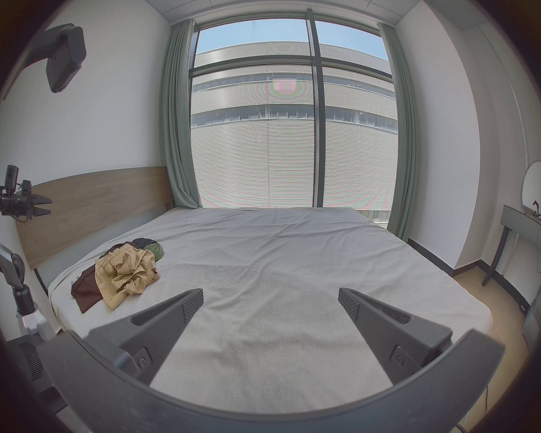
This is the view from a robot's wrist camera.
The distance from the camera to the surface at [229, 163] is 147cm.
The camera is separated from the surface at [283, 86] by 123cm.
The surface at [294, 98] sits 127cm from the camera.
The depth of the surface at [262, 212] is 128cm.
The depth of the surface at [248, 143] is 141cm.
